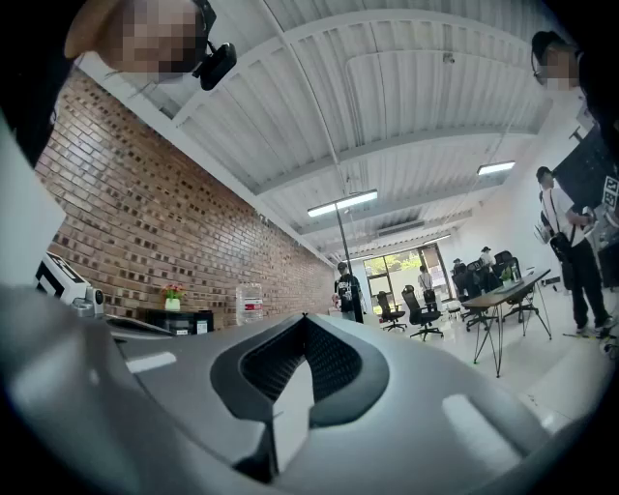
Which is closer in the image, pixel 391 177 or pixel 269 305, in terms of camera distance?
pixel 269 305

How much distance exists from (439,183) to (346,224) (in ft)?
6.859

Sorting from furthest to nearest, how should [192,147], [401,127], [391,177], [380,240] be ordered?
[380,240]
[391,177]
[401,127]
[192,147]

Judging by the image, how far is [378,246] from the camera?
164.23 inches

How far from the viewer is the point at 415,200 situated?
8.023ft

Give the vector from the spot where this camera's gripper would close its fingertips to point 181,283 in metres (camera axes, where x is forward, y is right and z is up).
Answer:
(0.682, -0.867, -0.217)

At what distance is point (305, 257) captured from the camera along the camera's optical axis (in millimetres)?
3023

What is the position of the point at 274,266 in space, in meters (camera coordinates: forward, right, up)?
(1.929, -0.481, -0.301)

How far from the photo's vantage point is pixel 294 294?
7.374 ft

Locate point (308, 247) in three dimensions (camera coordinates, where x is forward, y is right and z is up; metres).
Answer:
(3.295, -0.040, -0.087)

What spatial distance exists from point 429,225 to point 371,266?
2060 mm

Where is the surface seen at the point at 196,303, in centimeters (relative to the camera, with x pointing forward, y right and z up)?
(85.9, -81.5, -42.6)

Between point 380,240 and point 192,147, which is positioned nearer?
point 192,147

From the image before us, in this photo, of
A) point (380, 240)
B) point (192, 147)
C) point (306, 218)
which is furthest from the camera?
point (380, 240)

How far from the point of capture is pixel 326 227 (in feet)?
9.886

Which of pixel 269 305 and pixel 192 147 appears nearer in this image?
pixel 192 147

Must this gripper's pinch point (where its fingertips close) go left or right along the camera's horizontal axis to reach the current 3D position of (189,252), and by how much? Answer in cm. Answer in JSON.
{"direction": "left", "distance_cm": 88.2}

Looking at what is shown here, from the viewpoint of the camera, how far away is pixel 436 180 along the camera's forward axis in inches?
80.02

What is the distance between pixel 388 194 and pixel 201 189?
109.24 inches

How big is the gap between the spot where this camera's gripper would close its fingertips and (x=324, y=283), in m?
3.976

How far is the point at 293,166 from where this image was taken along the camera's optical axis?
172.5 centimetres

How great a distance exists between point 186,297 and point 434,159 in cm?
328.6

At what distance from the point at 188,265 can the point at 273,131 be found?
4.785 feet

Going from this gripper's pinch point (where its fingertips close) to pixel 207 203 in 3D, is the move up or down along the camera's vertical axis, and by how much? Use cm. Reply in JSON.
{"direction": "up", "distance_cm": 41.7}

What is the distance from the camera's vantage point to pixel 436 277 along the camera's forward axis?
12.357 feet

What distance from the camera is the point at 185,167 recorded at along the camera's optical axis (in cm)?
93.2

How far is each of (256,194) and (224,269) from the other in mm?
1155
